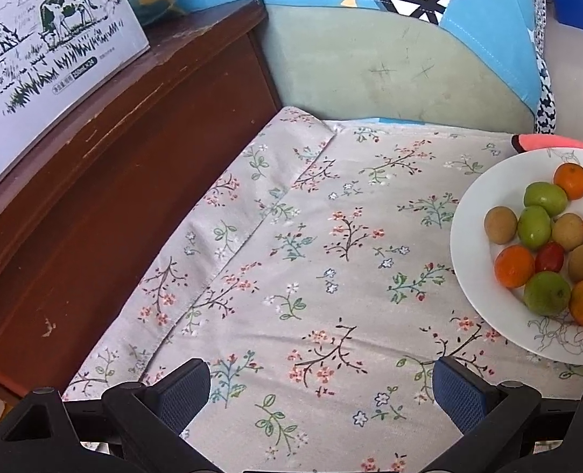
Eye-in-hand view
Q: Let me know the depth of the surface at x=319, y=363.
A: roughly 27.1 cm
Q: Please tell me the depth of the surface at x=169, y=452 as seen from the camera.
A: roughly 6.7 cm
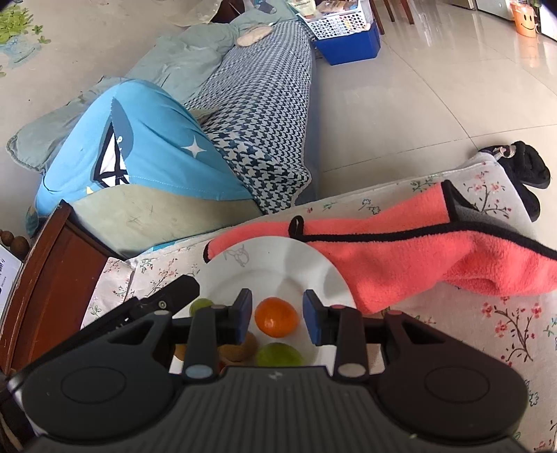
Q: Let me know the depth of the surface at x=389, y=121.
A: roughly 82.3 cm
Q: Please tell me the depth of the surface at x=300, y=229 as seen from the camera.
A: roughly 23.3 cm
